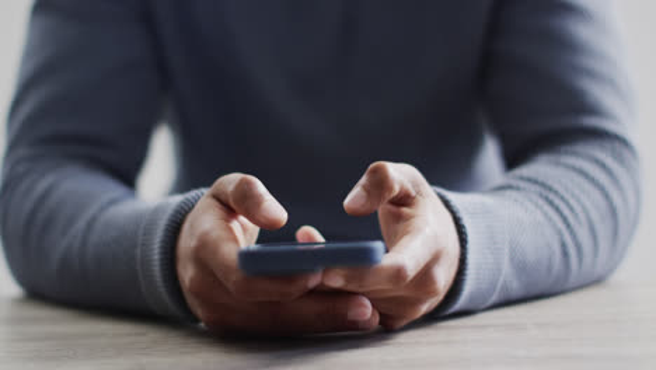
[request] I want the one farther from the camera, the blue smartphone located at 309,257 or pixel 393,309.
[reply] pixel 393,309
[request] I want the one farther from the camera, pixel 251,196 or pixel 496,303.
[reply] pixel 496,303
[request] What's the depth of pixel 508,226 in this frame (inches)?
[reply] about 27.6 inches
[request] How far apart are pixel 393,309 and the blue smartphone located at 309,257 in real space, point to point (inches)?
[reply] about 4.7 inches
